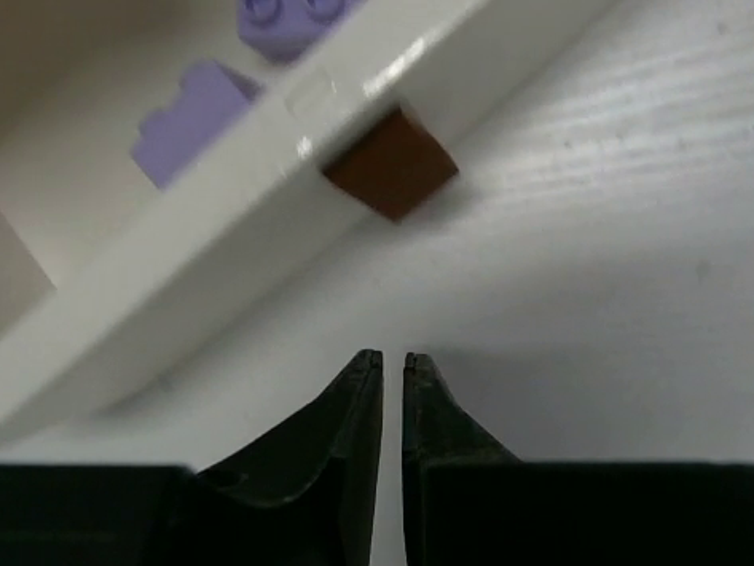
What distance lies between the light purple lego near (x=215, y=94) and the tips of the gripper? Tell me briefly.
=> It measures 8 centimeters.
